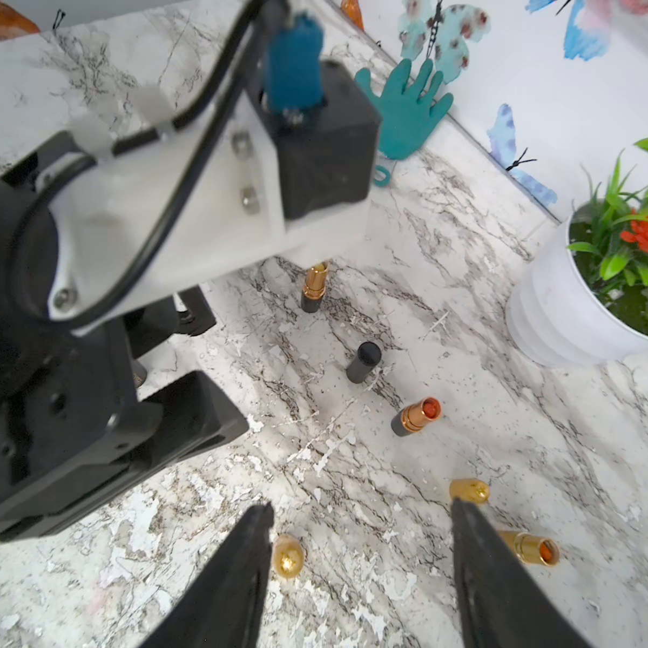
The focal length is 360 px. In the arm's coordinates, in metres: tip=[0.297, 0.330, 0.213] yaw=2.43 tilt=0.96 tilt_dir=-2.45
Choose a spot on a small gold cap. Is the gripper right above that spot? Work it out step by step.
Small gold cap: at (285, 555)
Going straight down, the gripper lands at: (289, 525)
Error right in the picture ≈ -0.003 m
Error up in the picture ≈ -0.016 m
Picture right, in the arm's axes = (cos(yaw), sin(yaw)) = (cos(2.43), sin(2.43)) = (-0.757, 0.653)
Picture up, in the arm's axes = (-sin(yaw), cos(yaw)) = (-0.653, -0.757)
Move = error right * picture right + error up * picture up = -0.003 * (-0.757, 0.653) + (-0.016) * (-0.653, -0.757) = (0.013, 0.010) m
Goal = tip + move = (0.297, 0.330) + (0.013, 0.010) = (0.310, 0.340) m
Length of the move = sqrt(0.013^2 + 0.010^2) = 0.016 m
Lined up (within 0.02 m)? 0.016 < 0.02, so yes
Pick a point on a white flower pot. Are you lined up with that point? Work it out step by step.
White flower pot: at (555, 314)
Going straight down, the gripper lands at: (289, 525)
Error right in the picture ≈ 0.203 m
Error up in the picture ≈ 0.149 m
Picture right, in the arm's axes = (cos(yaw), sin(yaw)) = (cos(2.43), sin(2.43)) = (-0.757, 0.653)
Picture up, in the arm's axes = (-sin(yaw), cos(yaw)) = (-0.653, -0.757)
Move = error right * picture right + error up * picture up = 0.203 * (-0.757, 0.653) + 0.149 * (-0.653, -0.757) = (-0.251, 0.020) m
Goal = tip + move = (0.297, 0.330) + (-0.251, 0.020) = (0.046, 0.350) m
Length of the move = sqrt((-0.251)^2 + 0.020^2) = 0.252 m
Lined up (within 0.02 m)? 0.252 >= 0.02, so no
